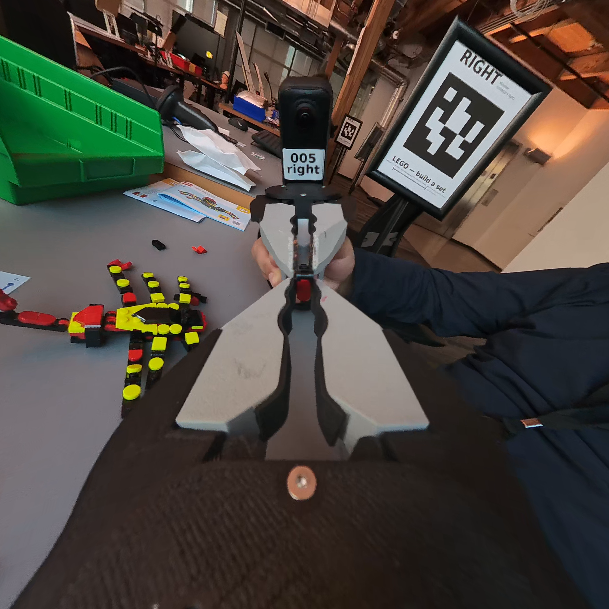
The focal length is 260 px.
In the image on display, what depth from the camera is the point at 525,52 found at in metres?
4.103

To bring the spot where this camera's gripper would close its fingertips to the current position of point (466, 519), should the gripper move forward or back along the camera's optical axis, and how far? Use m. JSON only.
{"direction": "back", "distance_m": 0.107}

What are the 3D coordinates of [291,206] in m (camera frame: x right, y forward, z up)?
(-0.011, 0.211, 0.081)

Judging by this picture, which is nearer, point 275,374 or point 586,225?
point 275,374

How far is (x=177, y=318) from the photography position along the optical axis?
20.1 centimetres

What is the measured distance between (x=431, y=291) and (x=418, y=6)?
684.7 cm

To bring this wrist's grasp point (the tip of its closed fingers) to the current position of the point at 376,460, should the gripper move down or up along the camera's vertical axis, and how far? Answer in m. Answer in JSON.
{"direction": "down", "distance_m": 0.050}

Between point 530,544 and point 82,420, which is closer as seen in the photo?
point 530,544

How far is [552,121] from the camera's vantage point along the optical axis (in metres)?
4.323

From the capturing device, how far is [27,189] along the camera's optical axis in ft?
0.831

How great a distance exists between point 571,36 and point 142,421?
6.350 meters

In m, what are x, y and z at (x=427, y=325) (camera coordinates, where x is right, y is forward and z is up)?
(0.227, 0.470, -0.038)

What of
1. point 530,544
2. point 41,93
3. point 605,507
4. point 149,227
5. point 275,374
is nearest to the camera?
point 530,544

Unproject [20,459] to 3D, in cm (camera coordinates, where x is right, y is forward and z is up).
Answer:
(-13.5, 12.1, -7.4)

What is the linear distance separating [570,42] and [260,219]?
20.898 ft

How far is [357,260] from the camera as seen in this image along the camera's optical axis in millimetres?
367

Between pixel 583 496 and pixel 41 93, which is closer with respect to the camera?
pixel 583 496

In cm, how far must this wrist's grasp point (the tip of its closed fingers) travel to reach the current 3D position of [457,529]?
12.4

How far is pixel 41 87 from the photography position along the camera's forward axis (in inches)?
14.58

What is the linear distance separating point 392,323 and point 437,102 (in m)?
0.519

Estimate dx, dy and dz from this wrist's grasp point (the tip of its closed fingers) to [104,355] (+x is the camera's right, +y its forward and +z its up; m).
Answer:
(-0.136, 0.022, -0.050)

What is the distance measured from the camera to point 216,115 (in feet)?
4.079

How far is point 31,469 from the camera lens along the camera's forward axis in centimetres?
12.0

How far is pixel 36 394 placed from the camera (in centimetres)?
14.3

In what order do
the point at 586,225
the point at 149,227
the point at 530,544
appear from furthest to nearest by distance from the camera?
the point at 586,225 > the point at 149,227 > the point at 530,544

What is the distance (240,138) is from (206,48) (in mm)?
5732

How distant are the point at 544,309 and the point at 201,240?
0.488 metres
